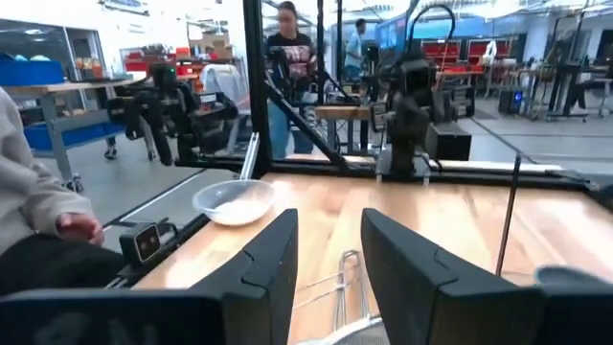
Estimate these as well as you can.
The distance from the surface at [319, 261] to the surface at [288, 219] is 379 millimeters.
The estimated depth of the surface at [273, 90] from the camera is 778 millimeters.
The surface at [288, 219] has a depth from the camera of 92 millimeters.
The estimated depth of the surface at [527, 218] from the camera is 551 millimeters.
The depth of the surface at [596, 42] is 4453 millimeters.
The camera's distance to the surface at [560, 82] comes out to 4722 millimeters.
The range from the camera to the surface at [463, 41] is 4906 millimeters.
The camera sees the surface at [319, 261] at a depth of 451 millimeters.
